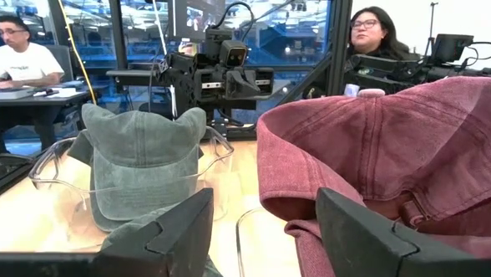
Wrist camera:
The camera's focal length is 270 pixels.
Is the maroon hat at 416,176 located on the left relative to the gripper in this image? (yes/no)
no
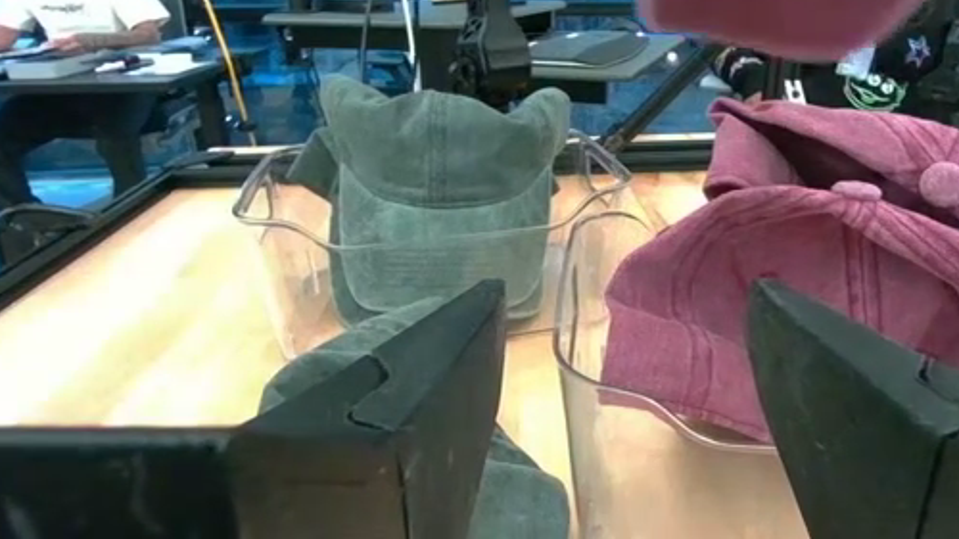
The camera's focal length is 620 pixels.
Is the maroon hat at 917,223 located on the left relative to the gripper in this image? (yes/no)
no
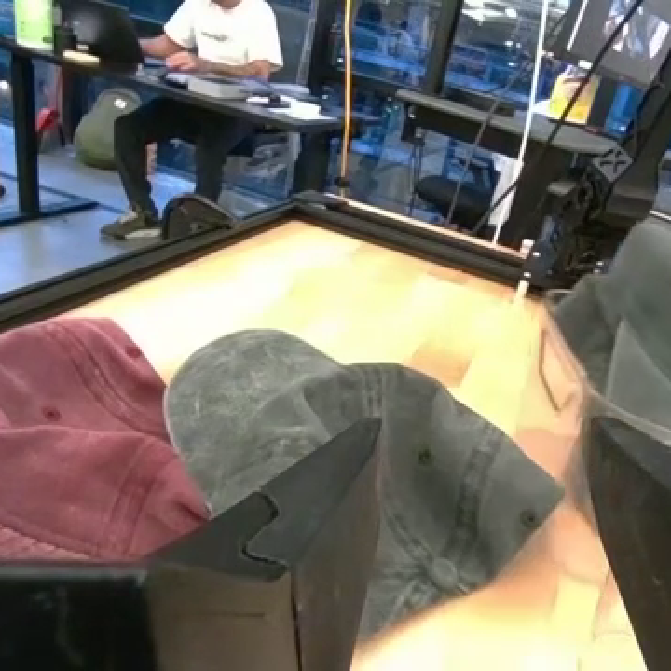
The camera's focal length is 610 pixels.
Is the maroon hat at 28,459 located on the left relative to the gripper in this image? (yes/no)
yes
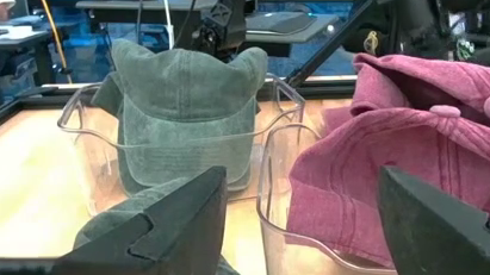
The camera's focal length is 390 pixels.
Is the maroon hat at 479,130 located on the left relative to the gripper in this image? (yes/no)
no
